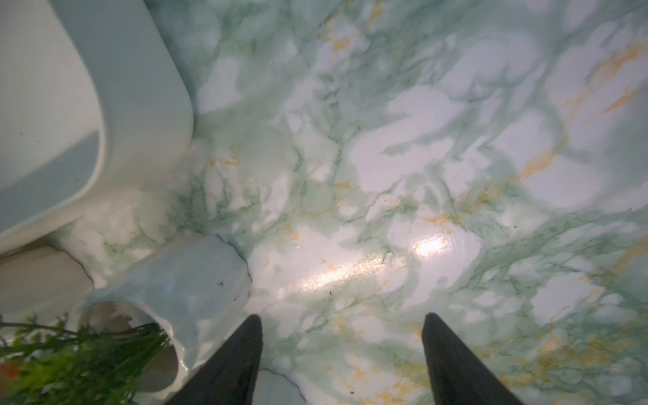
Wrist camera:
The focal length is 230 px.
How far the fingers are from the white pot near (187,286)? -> 0.125 m
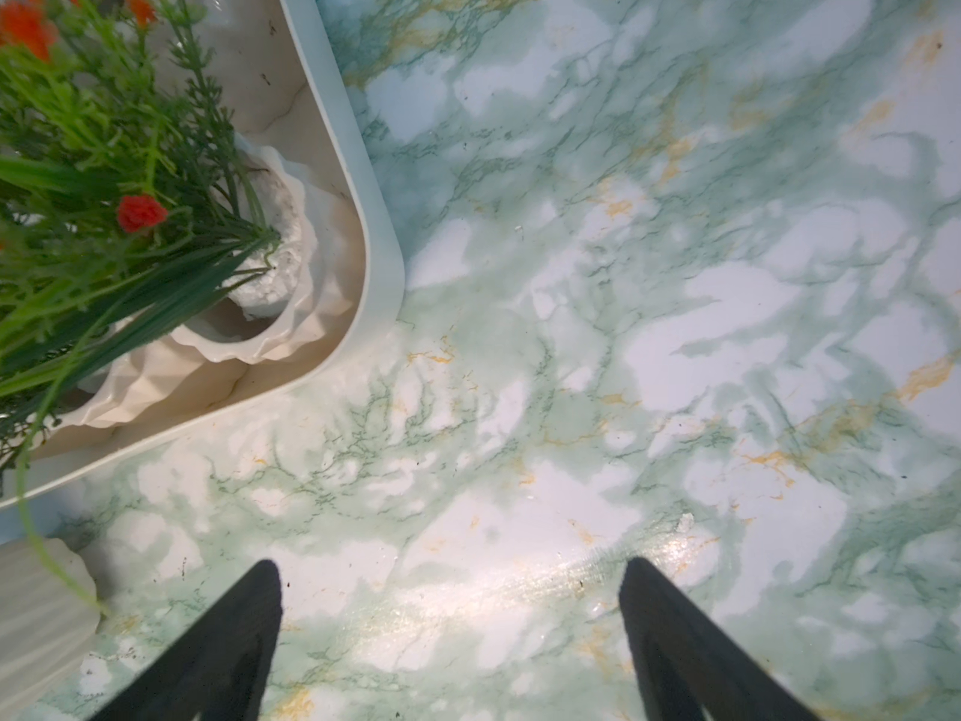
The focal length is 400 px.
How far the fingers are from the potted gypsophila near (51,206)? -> 0.131 m
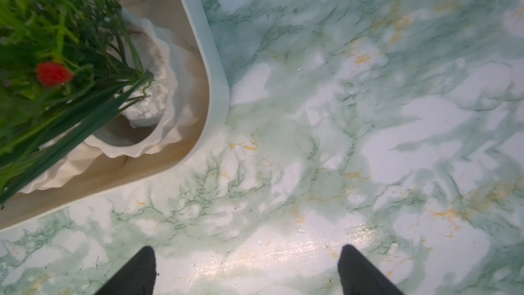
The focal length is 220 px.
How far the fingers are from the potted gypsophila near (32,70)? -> 0.109 m
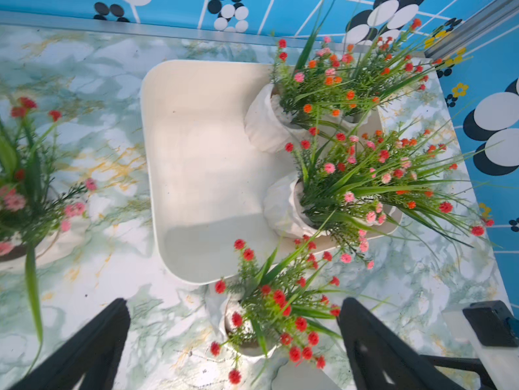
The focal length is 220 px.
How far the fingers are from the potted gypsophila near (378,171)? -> 0.205 m
